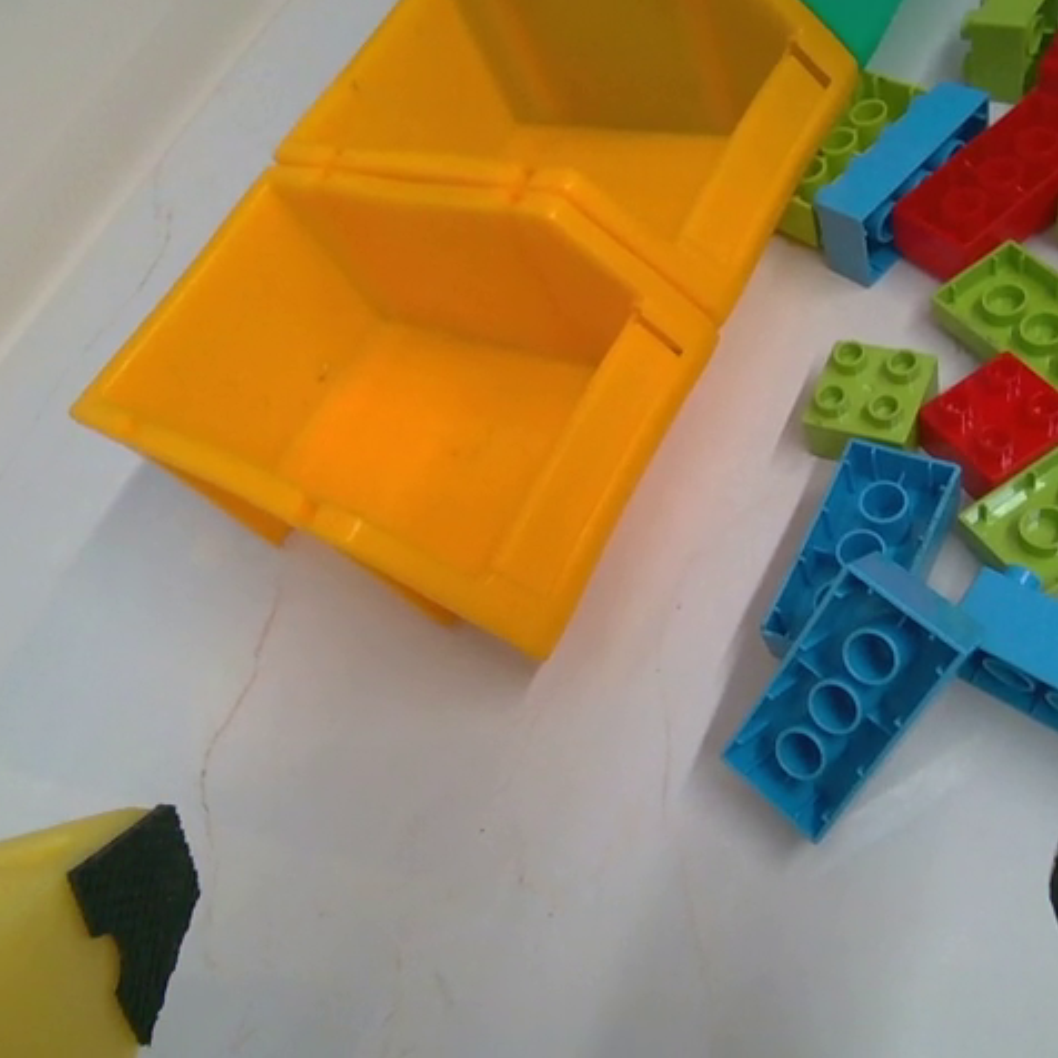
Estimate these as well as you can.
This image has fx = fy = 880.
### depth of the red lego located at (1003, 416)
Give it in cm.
Estimated at 24 cm.

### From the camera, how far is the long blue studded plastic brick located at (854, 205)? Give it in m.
It's about 0.28 m away.

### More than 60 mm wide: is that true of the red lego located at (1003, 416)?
No.

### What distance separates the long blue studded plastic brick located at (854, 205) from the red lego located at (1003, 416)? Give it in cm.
About 9 cm, straight-line.

